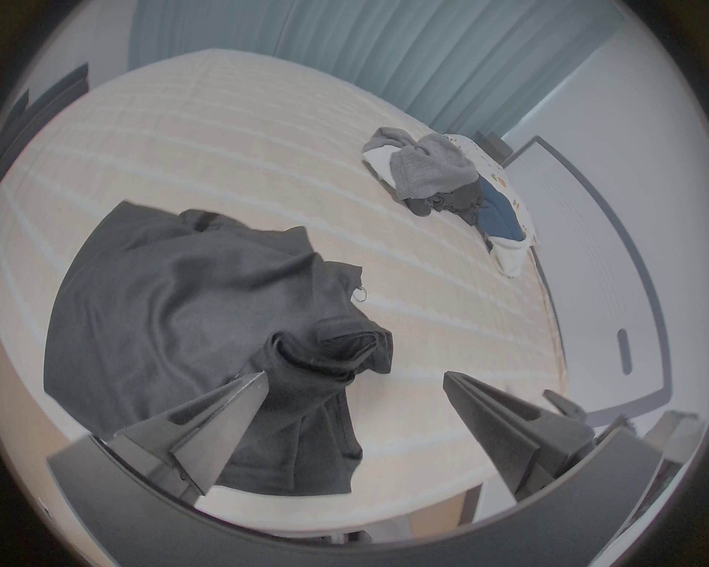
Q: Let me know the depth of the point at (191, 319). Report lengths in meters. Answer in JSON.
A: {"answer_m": 0.113}
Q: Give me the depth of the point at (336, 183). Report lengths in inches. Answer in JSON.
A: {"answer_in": 10.6}
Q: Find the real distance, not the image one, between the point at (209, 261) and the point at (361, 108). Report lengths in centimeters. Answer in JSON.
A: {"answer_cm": 72.1}
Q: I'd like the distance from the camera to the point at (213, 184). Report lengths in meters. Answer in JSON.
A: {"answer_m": 0.180}
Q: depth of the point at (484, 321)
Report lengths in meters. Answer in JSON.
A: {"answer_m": 0.300}
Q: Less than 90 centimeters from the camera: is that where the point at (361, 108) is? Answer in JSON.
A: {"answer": true}
